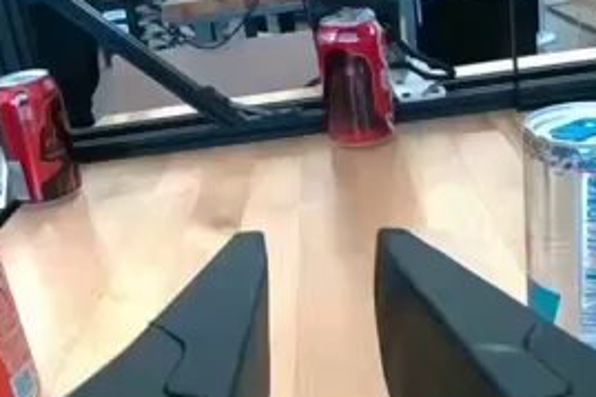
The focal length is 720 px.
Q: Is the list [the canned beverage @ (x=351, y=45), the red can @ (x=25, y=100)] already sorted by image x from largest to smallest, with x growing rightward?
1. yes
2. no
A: 1. yes
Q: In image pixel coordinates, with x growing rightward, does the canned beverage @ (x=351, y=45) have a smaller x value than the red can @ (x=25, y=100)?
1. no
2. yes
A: 1. no
